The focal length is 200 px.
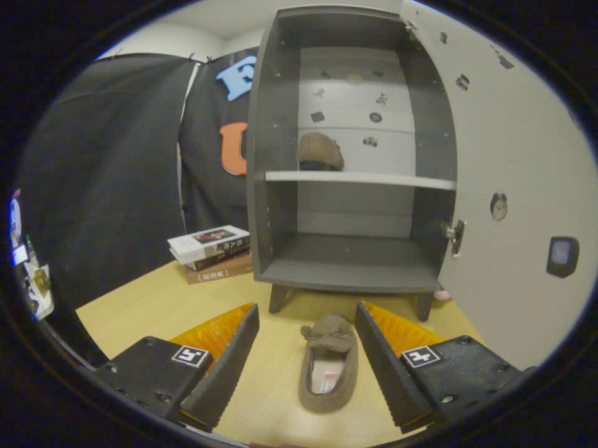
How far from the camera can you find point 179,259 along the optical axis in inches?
19.88

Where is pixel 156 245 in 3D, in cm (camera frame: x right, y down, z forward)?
(-73.1, 12.3, 83.1)

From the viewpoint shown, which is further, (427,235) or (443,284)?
(427,235)

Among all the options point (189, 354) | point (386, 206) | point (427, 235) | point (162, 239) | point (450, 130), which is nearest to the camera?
point (189, 354)

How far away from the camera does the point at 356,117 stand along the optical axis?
0.501 meters

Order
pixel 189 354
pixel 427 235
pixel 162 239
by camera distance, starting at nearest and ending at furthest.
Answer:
1. pixel 189 354
2. pixel 427 235
3. pixel 162 239

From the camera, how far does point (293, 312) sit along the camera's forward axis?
0.433 metres

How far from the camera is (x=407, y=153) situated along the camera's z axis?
492mm

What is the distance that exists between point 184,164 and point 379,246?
1.028 metres

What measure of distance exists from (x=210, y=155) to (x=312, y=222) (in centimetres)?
64.9

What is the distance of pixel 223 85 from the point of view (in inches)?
29.87

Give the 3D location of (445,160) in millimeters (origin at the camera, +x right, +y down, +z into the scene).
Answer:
(297, -150, 306)

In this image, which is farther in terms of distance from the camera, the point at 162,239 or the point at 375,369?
the point at 162,239

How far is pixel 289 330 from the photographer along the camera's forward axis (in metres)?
0.372

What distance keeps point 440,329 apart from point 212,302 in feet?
1.907

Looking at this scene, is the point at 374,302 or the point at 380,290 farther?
the point at 374,302

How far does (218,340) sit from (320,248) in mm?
416

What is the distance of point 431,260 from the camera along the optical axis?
0.385 metres

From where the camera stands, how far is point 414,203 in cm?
51.7

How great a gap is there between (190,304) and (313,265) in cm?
34.7

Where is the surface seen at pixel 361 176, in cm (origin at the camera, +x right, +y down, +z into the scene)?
(10.2, -9.0, 31.1)

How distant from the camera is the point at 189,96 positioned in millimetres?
783

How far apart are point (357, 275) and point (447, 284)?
0.179 meters
